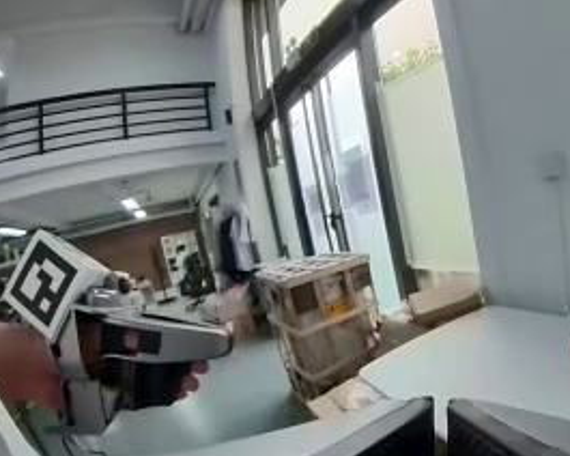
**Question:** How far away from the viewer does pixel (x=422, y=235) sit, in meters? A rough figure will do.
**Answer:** 1.79 meters

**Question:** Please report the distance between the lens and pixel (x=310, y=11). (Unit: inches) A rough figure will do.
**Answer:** 107 inches

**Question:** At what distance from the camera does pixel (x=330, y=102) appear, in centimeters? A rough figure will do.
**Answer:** 259 centimeters

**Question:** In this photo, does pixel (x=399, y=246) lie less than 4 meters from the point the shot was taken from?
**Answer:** Yes

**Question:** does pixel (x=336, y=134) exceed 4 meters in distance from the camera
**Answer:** No

